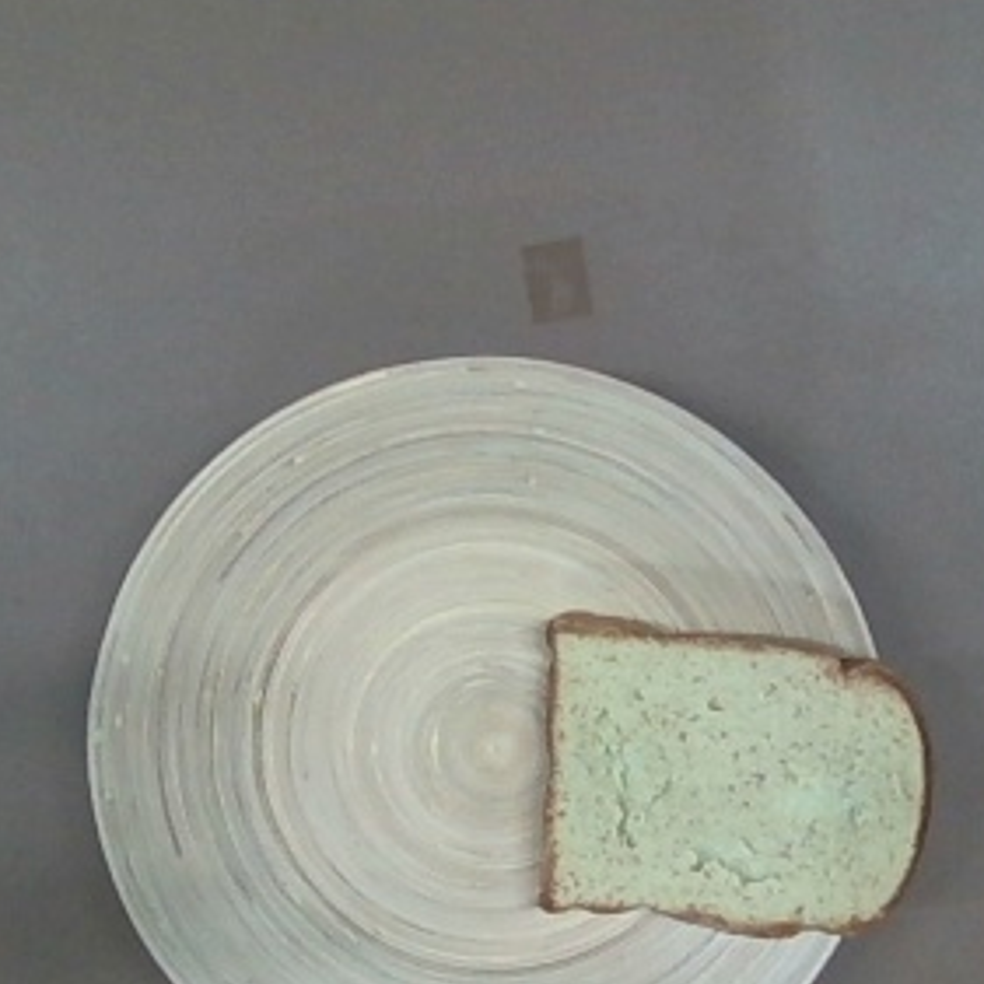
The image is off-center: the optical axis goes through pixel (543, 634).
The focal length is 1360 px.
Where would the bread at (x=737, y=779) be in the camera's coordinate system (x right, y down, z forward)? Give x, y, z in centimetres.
(7.2, 5.3, 50.2)
